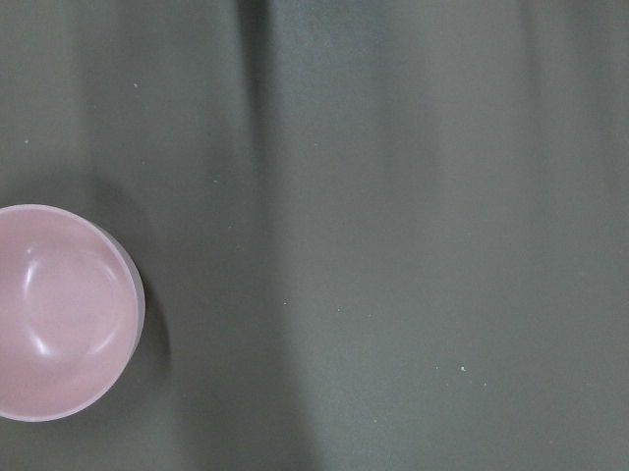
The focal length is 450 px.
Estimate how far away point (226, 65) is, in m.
0.332
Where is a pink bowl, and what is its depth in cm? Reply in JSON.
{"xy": [71, 285], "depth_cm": 33.4}
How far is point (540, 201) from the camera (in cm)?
32.7
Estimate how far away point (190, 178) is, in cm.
33.4
